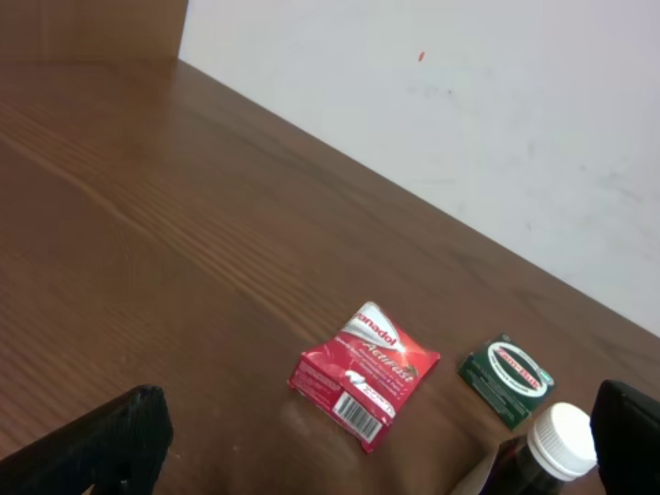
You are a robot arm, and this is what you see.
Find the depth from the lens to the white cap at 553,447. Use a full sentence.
The white cap at 553,447 appears at a camera distance of 7.6 inches.

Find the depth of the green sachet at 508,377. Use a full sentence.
The green sachet at 508,377 appears at a camera distance of 13.5 inches.

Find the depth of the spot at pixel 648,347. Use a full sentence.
The spot at pixel 648,347 appears at a camera distance of 20.6 inches.

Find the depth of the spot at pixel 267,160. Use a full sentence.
The spot at pixel 267,160 appears at a camera distance of 22.0 inches.

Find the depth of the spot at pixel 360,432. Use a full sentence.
The spot at pixel 360,432 appears at a camera distance of 11.0 inches.

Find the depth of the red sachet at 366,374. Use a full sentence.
The red sachet at 366,374 appears at a camera distance of 11.2 inches.

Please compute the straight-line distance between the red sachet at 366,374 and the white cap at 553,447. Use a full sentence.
The estimated distance from the white cap at 553,447 to the red sachet at 366,374 is 4.7 inches.

